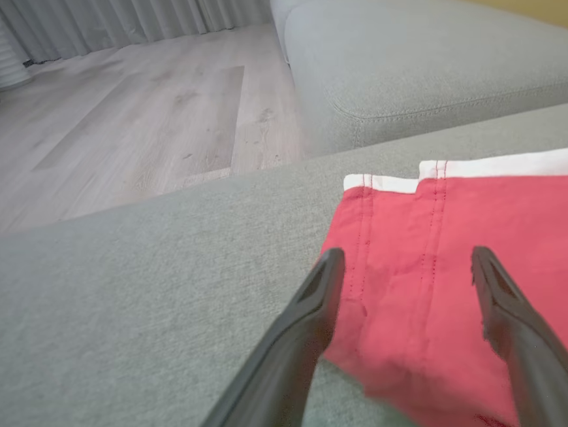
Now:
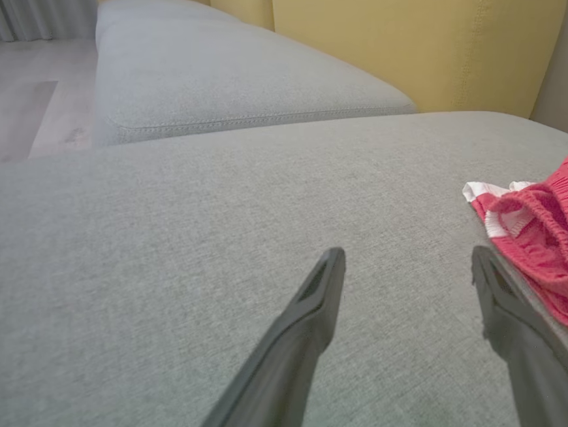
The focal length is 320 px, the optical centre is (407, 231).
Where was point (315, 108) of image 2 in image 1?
[539, 84]
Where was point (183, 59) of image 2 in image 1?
[386, 38]
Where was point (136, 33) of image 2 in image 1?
[324, 14]
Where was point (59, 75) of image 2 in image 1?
[244, 60]
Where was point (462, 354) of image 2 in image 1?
out of view
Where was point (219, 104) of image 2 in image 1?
[442, 86]
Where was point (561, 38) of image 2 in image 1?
out of view
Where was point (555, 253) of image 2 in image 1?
out of view
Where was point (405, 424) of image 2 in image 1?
out of view
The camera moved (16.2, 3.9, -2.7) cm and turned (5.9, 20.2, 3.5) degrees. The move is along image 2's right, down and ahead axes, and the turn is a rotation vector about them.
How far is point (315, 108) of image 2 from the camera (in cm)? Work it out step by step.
Same point in image 1: (539, 84)
Lens distortion: small
Corrected for the turn = (539, 84) rotated by (-5.9, -20.2, -3.5) degrees = (410, 127)
Parallax in x = 410 − 315 = 95 px
Pixels from centre = 410 − 407 = 3 px
Depth = (focal length × move right − pixels from centre × move ahead) / parallax = (320 × 16.2 − 3 × (-2.7)) / 95 = (5184 − (-8.1)) / 95 = 5192.1 / 95 = 54.7 cm
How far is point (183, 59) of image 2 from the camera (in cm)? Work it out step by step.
Same point in image 1: (386, 38)
Lens distortion: too large to triangulate
Estimated depth ≈ 58.6 cm
